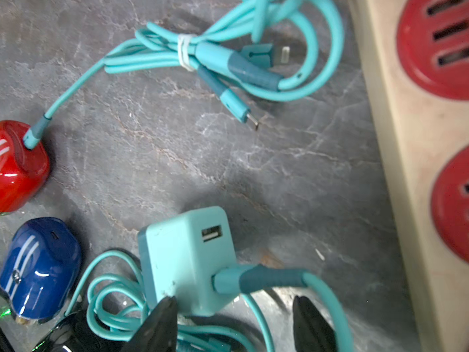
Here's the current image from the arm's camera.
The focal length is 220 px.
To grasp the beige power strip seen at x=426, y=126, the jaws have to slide right.
